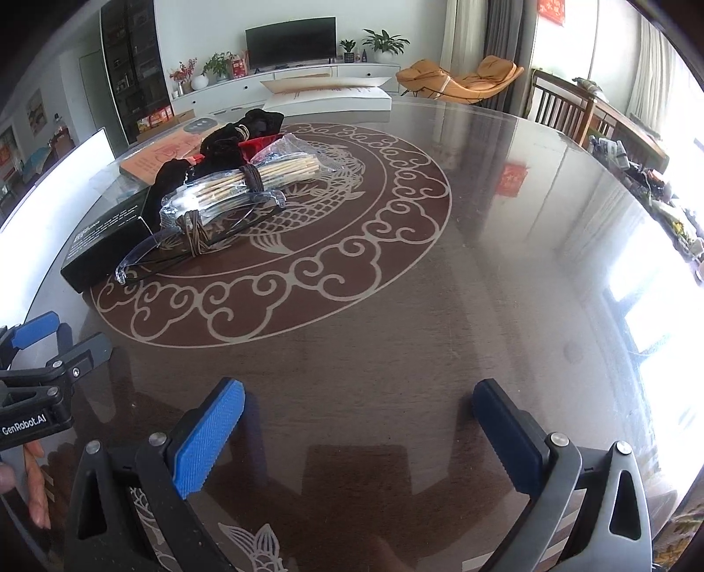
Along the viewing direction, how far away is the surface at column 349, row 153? 9.7in
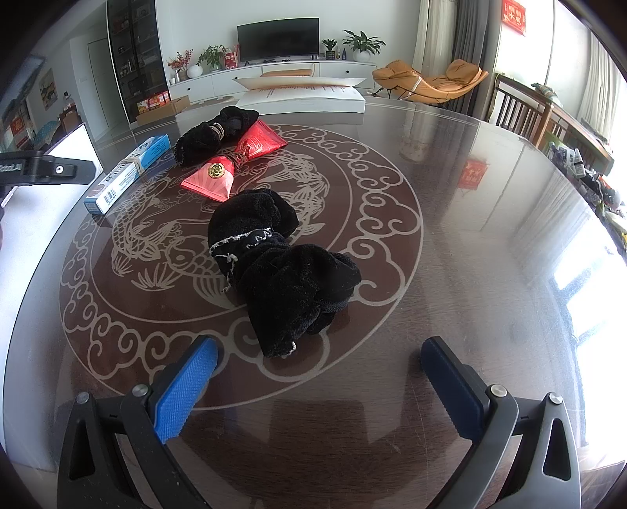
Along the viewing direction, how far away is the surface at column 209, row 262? 5.8in
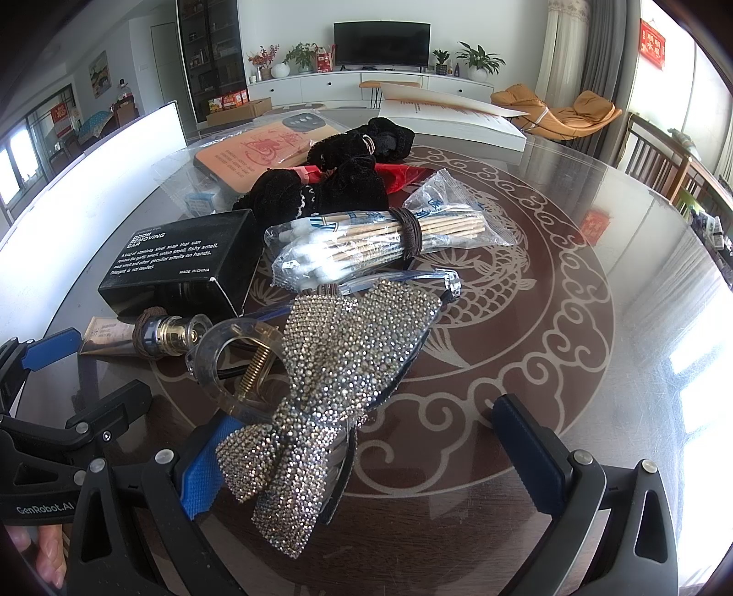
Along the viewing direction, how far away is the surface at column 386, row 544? 3.2in
